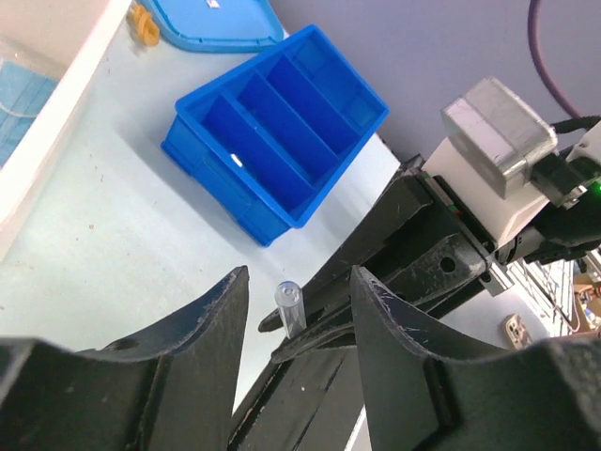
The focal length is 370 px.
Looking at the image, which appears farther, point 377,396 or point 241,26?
point 241,26

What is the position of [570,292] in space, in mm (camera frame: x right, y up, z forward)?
(706, -170, 960)

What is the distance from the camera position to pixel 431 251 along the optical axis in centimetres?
18.0

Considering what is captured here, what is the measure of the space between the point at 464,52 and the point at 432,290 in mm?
622

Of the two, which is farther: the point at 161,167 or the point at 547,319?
the point at 547,319

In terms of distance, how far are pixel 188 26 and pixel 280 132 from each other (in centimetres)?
21.5

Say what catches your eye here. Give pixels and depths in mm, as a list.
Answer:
- lid [211, 19]: 595 mm

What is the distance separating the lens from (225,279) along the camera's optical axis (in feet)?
0.397

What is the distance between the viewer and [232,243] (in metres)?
0.468

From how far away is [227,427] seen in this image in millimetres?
105

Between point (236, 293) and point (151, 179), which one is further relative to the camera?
point (151, 179)

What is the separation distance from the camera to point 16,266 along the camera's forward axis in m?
0.334

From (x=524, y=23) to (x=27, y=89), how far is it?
70.5 cm

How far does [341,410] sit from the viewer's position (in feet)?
1.515

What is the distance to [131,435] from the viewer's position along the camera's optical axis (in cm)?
5.5

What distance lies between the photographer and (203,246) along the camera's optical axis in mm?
445

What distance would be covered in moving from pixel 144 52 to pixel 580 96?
0.691m

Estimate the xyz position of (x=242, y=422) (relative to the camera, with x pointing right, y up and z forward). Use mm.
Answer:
(-66, -211, 396)
